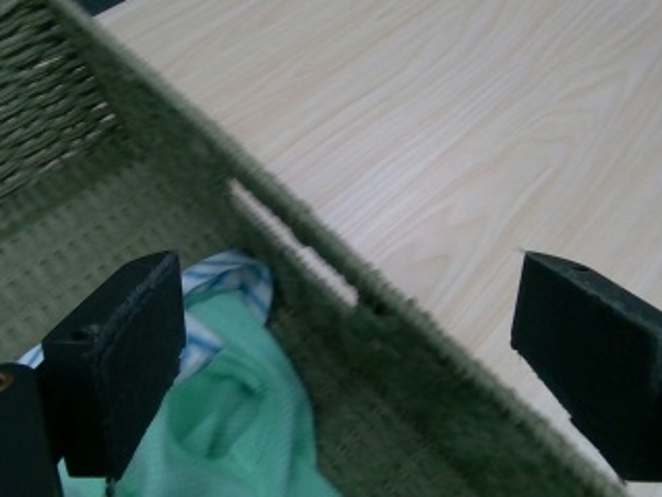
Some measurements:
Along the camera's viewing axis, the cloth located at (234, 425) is 21.9 cm out.
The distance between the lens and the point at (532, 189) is 31.3 cm.
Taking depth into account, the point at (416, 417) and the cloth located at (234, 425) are 8.9 cm apart.
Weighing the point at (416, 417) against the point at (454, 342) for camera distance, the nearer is the point at (454, 342).
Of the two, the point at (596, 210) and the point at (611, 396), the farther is the point at (596, 210).
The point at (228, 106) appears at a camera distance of 33.7 cm.
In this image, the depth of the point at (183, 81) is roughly 34.8 cm.
